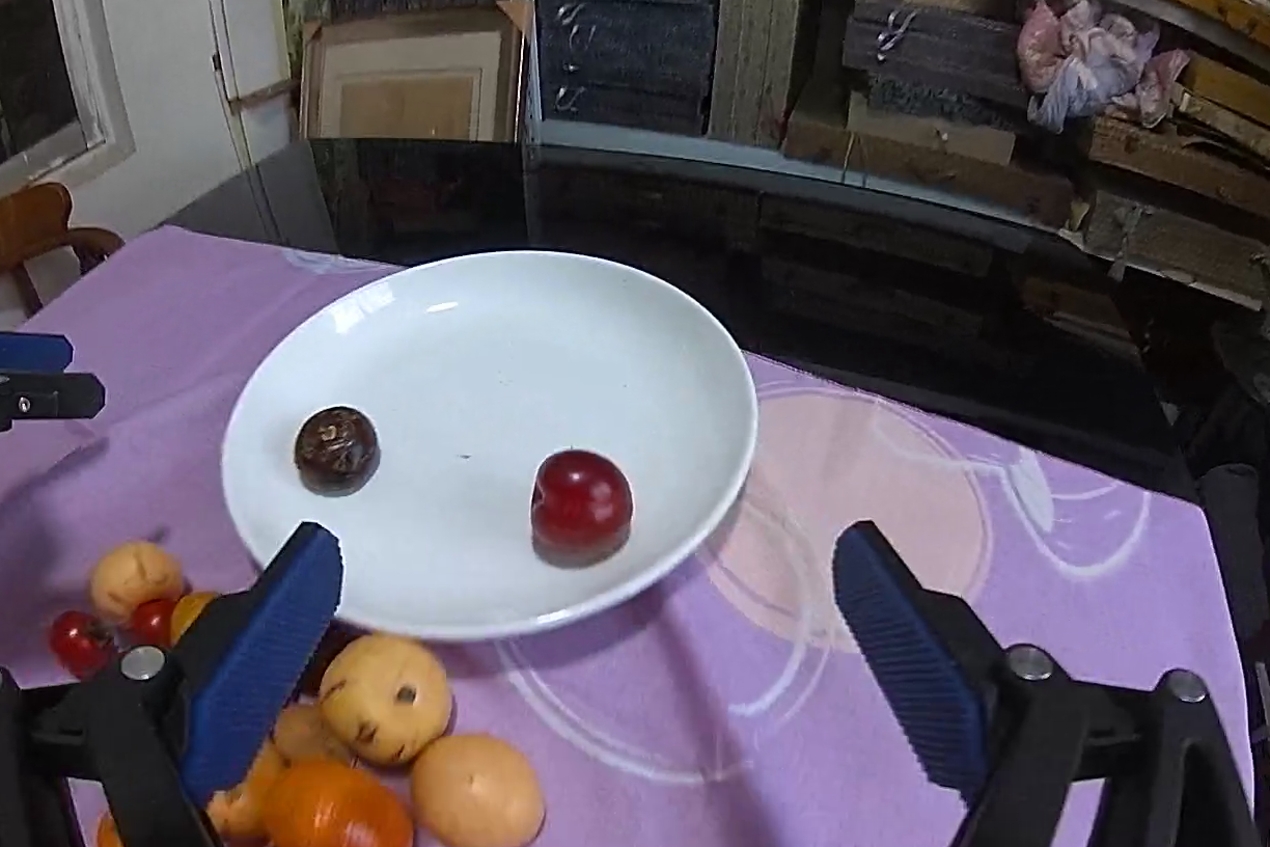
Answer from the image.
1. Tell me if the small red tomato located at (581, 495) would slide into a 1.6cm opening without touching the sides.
No.
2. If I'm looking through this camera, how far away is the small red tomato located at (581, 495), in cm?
23.8cm.
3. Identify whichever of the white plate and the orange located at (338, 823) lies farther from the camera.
The white plate.
